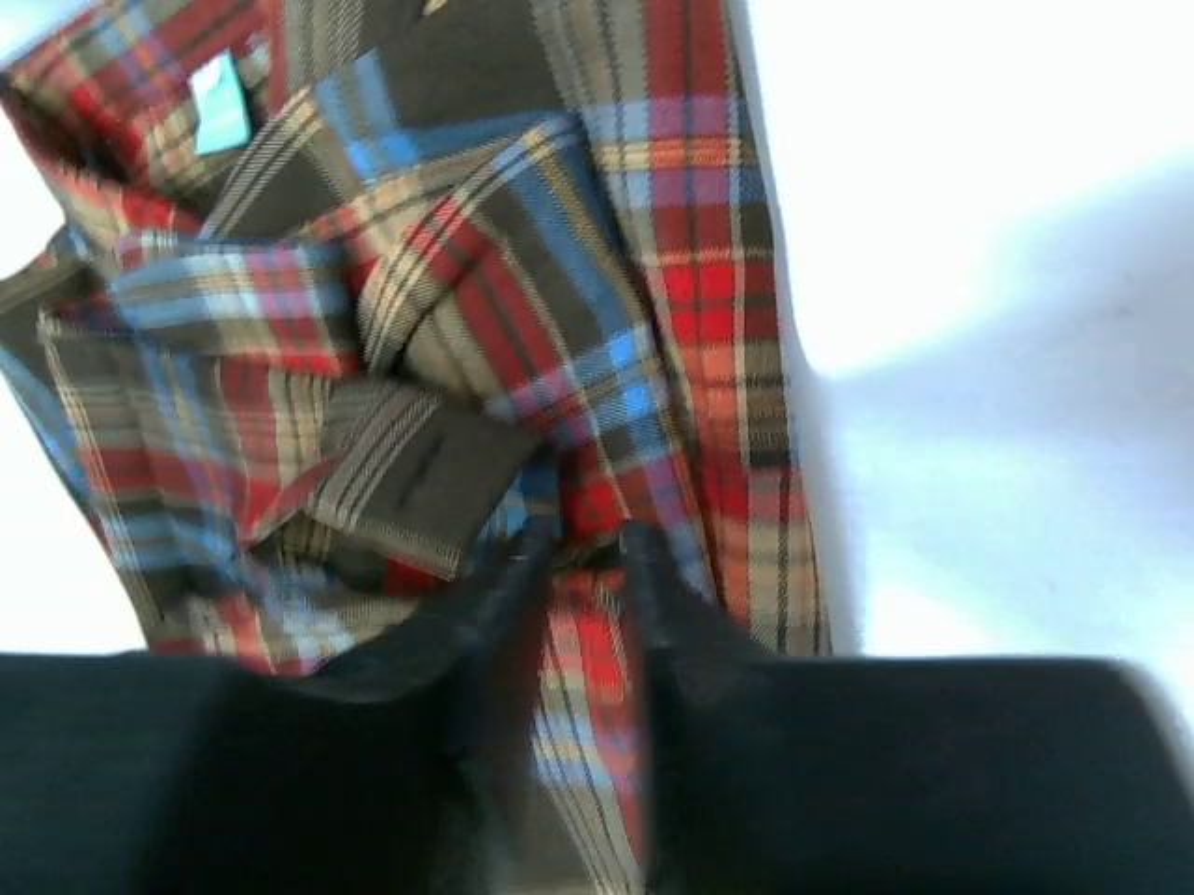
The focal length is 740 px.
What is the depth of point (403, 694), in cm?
7.4
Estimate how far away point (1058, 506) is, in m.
0.152
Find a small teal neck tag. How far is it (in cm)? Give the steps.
Position in the image: (219, 105)
Endpoints: (218, 57), (223, 150)
Apparent size = sqrt((223 - 218)**2 + (150 - 57)**2) = 93 px
True size ~ 2.7 cm
Depth = focal length * true size / apparent size = 740 * 2.7 / 93 = 21.5 cm
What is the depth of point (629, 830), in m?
0.193
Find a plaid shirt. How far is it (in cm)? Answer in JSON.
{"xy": [691, 317], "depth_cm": 16.4}
